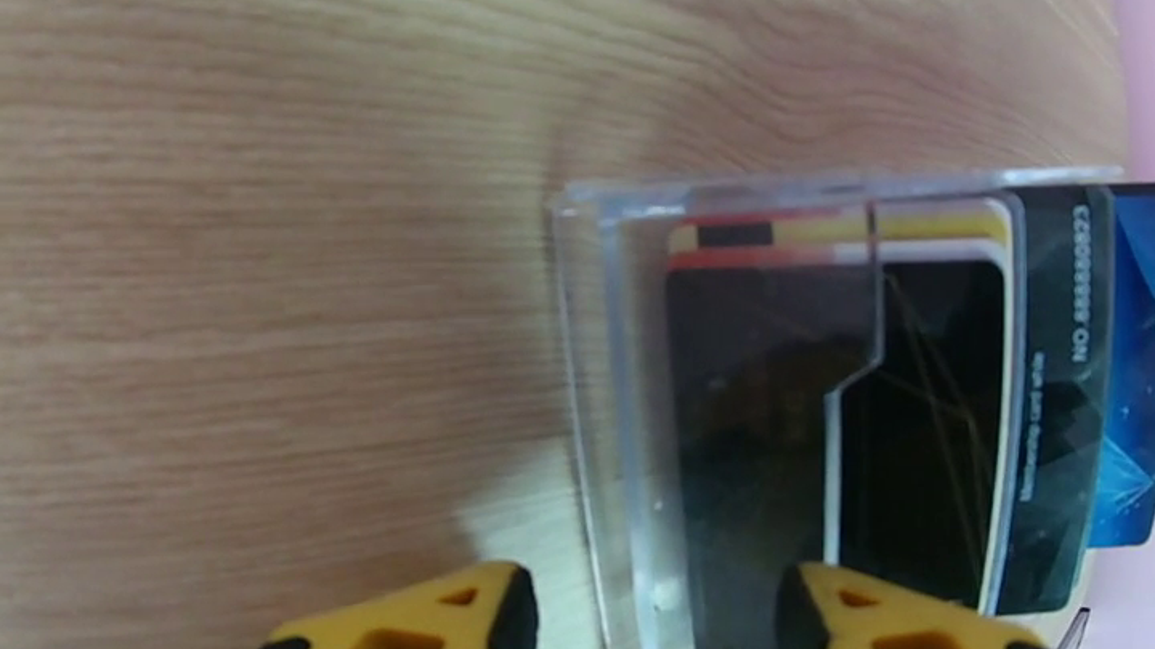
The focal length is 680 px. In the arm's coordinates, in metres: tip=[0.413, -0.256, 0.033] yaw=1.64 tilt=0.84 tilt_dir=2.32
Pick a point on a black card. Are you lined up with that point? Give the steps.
Black card: at (770, 433)
Spot straight below the gripper: (569, 545)
Error right in the picture ≈ 0.015 m
Error up in the picture ≈ 0.023 m
Picture right, in the arm's axes = (cos(yaw), sin(yaw)) = (cos(1.64), sin(1.64)) = (-0.069, 0.998)
Picture up, in the arm's axes = (-sin(yaw), cos(yaw)) = (-0.998, -0.069)
Move = error right × picture right + error up × picture up = 0.015 × (-0.069, 0.998) + 0.023 × (-0.998, -0.069) = (-0.024, 0.013) m
New position = tip + move = (0.413, -0.256) + (-0.024, 0.013) = (0.389, -0.243) m
Length of the move = √((-0.024)² + 0.013²) = 0.027 m
Lined up (within 0.02 m)? 0.027 ≥ 0.02, so no
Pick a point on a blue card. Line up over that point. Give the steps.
Blue card: at (1142, 354)
Spot straight below the gripper: (569, 545)
Error right in the picture ≈ 0.096 m
Error up in the picture ≈ 0.027 m
Picture right, in the arm's axes = (cos(yaw), sin(yaw)) = (cos(1.64), sin(1.64)) = (-0.069, 0.998)
Picture up, in the arm's axes = (-sin(yaw), cos(yaw)) = (-0.998, -0.069)
Move = error right × picture right + error up × picture up = 0.096 × (-0.069, 0.998) + 0.027 × (-0.998, -0.069) = (-0.034, 0.094) m
New position = tip + move = (0.413, -0.256) + (-0.034, 0.094) = (0.379, -0.162) m
Length of the move = √((-0.034)² + 0.094²) = 0.100 m
Lined up already (within 0.02 m)? 0.100 ≥ 0.02, so no
